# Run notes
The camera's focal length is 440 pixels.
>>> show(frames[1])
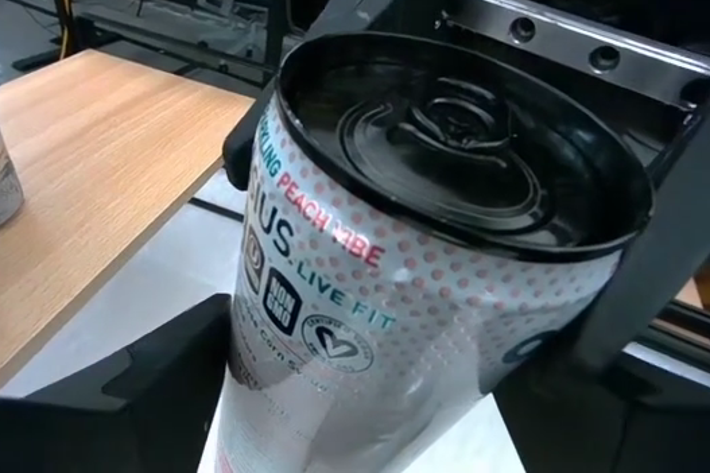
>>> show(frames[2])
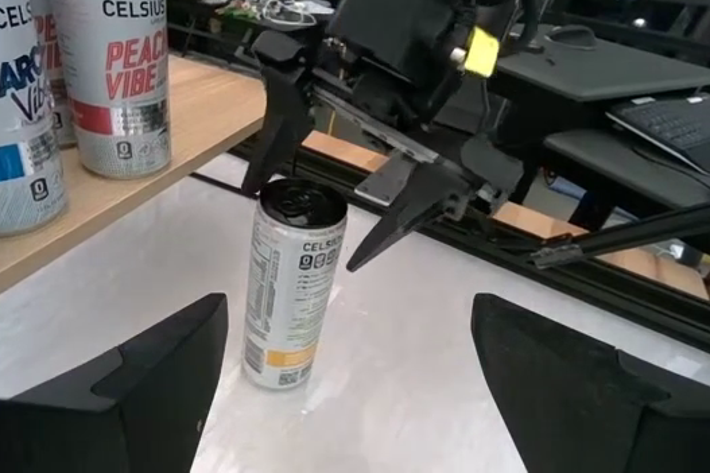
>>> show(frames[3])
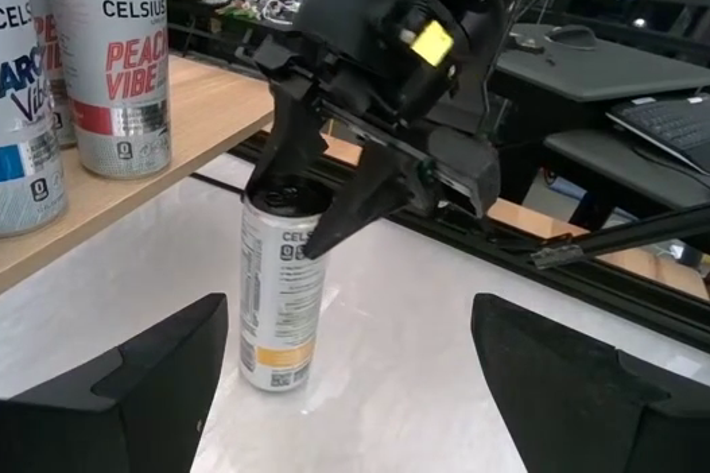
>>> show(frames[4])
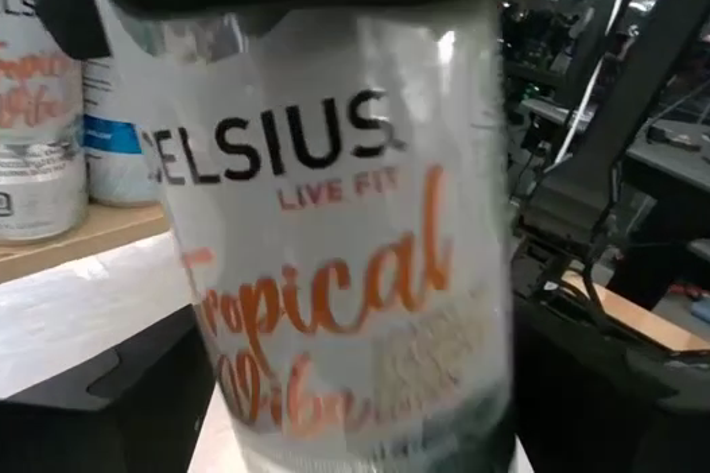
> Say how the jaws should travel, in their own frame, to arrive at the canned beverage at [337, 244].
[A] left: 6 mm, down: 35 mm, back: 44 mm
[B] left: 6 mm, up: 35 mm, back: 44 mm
[B] left: 6 mm, up: 35 mm, back: 44 mm
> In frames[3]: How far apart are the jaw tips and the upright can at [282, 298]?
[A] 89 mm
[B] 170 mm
[B] 170 mm
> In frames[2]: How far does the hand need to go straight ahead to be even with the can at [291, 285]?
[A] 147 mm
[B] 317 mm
[A] 147 mm
